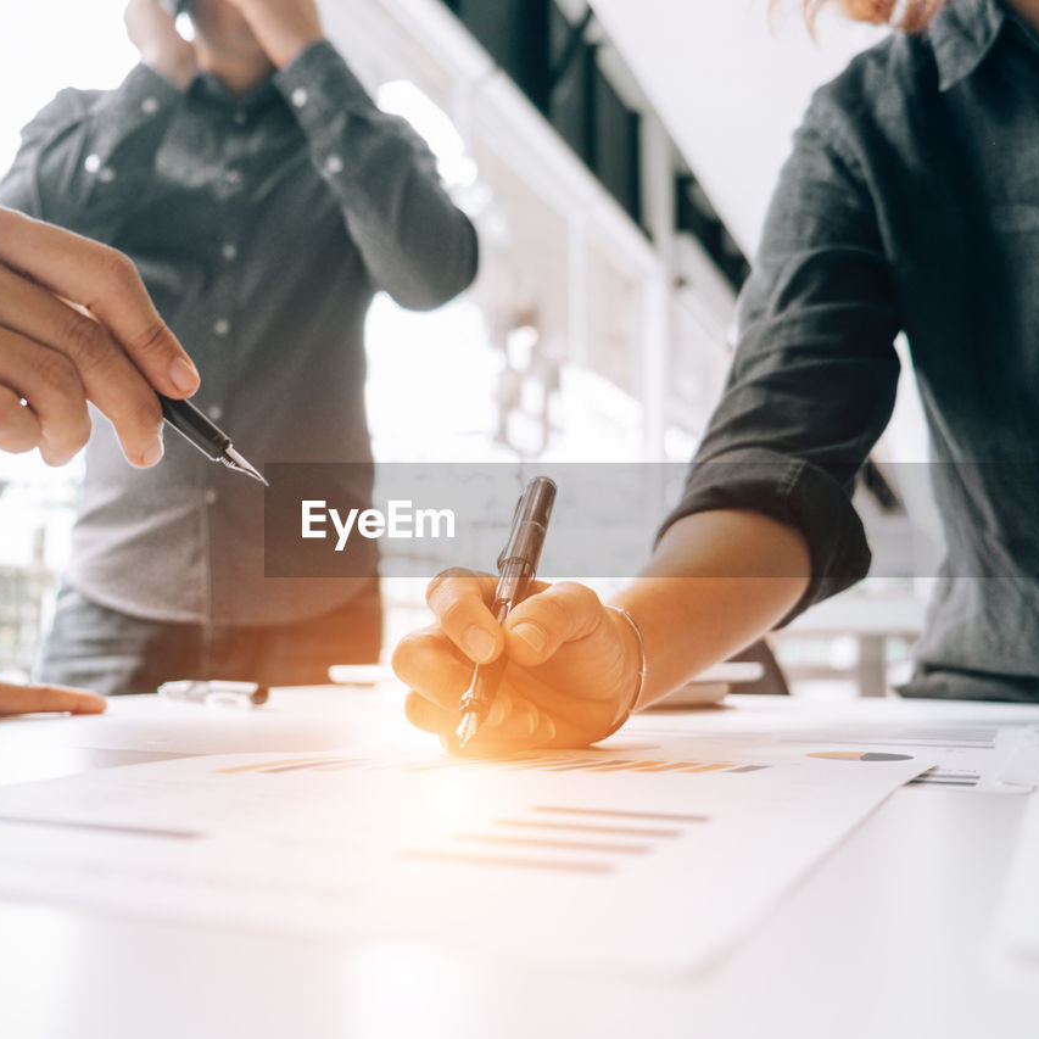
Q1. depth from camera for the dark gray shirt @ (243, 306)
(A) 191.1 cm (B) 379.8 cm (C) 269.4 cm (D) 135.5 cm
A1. D

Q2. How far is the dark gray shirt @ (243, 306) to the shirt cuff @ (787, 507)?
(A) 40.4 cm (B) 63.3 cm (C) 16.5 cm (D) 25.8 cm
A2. B

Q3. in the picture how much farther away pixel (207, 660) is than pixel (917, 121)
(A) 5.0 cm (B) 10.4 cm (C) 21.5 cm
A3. C

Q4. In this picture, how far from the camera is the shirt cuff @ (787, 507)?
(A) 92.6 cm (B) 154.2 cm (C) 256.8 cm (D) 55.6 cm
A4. A

